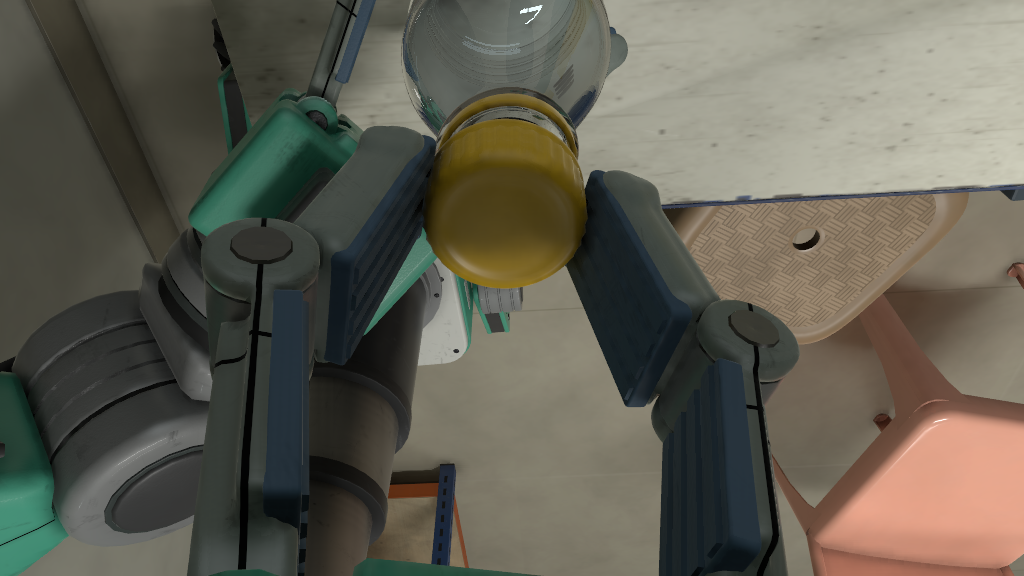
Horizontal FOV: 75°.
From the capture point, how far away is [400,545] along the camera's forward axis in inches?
72.37

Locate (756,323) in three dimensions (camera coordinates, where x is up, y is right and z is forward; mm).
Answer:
(-5, 37, 100)

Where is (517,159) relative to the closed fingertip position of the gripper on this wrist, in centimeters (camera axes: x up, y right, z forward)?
(1.1, 0.3, -1.2)

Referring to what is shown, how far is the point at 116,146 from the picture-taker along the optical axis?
3.673 feet

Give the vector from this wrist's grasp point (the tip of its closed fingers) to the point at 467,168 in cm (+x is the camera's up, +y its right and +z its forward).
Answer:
(1.0, -0.6, -1.1)

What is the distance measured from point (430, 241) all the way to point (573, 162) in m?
0.031

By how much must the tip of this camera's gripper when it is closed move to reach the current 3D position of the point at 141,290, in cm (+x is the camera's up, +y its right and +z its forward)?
(-1.2, -13.4, 11.8)

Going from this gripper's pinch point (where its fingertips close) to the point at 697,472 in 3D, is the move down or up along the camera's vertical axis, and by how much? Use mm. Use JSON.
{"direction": "down", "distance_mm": 35}

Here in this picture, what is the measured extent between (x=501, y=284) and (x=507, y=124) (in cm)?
3.1

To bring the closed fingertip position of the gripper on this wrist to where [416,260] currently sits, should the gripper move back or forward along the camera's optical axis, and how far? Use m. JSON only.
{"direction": "forward", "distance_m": 0.108}

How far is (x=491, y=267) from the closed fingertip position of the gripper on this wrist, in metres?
0.008

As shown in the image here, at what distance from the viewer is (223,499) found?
0.067 metres

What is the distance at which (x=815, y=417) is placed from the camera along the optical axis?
1665 mm

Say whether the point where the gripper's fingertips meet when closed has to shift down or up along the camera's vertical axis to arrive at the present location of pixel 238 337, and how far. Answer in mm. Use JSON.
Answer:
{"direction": "down", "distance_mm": 17}

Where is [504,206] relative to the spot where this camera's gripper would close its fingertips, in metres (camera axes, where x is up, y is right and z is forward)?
(0.004, 0.000, -0.006)

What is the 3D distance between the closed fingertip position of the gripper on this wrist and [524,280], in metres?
0.011

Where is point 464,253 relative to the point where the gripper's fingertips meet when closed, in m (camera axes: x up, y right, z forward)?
(-0.005, -0.007, 0.001)

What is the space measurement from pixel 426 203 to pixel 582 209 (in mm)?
28

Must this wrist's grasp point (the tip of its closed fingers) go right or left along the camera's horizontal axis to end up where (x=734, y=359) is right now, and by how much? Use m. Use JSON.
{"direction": "right", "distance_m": 0.033}

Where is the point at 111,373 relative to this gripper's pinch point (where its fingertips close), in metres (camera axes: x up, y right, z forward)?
(-0.041, -0.137, 0.104)
